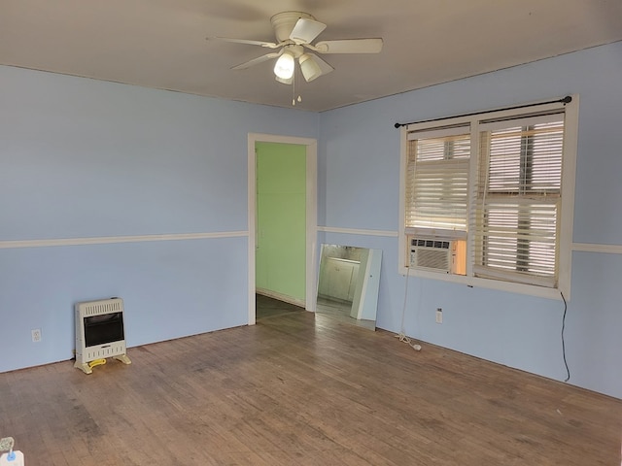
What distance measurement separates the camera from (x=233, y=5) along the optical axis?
241 cm

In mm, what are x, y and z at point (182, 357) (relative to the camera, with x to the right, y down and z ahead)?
(-1150, 1116, 3938)

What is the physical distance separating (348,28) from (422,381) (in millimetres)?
2604

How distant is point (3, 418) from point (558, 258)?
13.2 ft

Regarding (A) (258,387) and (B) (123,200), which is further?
(B) (123,200)

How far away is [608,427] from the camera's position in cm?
275

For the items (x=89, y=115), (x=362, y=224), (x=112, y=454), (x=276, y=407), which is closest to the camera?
(x=112, y=454)

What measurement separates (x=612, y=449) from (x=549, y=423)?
349mm

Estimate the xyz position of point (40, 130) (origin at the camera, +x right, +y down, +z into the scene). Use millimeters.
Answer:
(-2222, -842, 3619)

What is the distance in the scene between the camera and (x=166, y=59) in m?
3.35

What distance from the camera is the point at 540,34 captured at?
2840 mm

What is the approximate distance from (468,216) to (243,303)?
256 centimetres

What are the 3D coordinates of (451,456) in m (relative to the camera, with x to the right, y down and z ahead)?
(0.78, 1.24, 2.44)

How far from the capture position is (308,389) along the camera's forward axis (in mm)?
3273

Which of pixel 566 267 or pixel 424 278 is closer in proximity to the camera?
pixel 566 267

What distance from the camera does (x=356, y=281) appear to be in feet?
16.2

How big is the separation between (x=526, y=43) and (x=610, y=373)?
2385 millimetres

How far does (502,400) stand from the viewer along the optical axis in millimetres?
3105

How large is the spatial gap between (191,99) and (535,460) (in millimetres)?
4073

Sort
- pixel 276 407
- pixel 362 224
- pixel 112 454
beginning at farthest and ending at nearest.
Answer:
pixel 362 224, pixel 276 407, pixel 112 454

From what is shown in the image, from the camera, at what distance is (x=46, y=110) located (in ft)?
11.9

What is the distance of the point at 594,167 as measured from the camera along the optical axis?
312 cm

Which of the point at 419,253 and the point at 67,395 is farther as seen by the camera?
the point at 419,253
